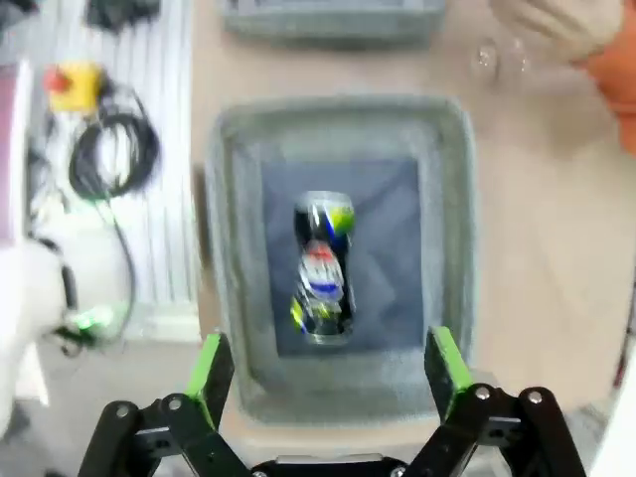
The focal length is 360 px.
Taking depth into account, the surface at column 169, row 207 and the surface at column 317, row 20 are 356 mm apart.
The surface at column 90, row 188 lies at a distance from the surface at column 426, row 125 of about 487 mm.
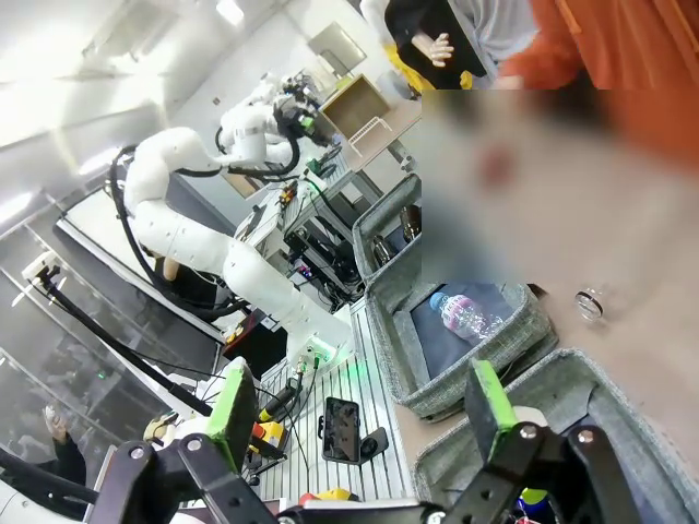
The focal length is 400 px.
Taking depth into account, the surface at column 672, row 417 and the surface at column 344, row 405 are 621 mm apart.
The surface at column 130, row 111 lies at a distance from the surface at column 199, row 23 of about 1234 mm.
